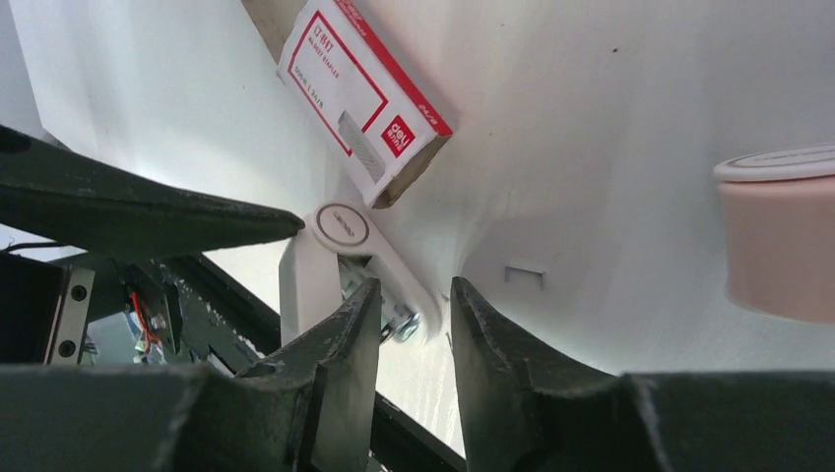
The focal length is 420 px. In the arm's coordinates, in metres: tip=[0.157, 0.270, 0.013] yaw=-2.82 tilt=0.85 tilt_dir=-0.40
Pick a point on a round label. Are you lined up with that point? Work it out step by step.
Round label: at (340, 221)
Where the gripper would land if it went straight down: (433, 275)
Gap right in the picture ≈ -0.034 m
Gap up in the picture ≈ 0.017 m
Picture right, in the arm's axes = (cos(yaw), sin(yaw)) = (cos(-2.82), sin(-2.82)) = (-0.949, -0.316)
Picture up, in the arm's axes = (-sin(yaw), cos(yaw)) = (0.316, -0.949)
Move = gap right * picture right + gap up * picture up = -0.034 * (-0.949, -0.316) + 0.017 * (0.316, -0.949) = (0.038, -0.005) m
Goal = tip + move = (0.157, 0.270) + (0.038, -0.005) = (0.195, 0.265) m
Length of the move = sqrt(0.038^2 + (-0.005)^2) = 0.038 m
Lined up (within 0.02 m)? 0.038 >= 0.02, so no
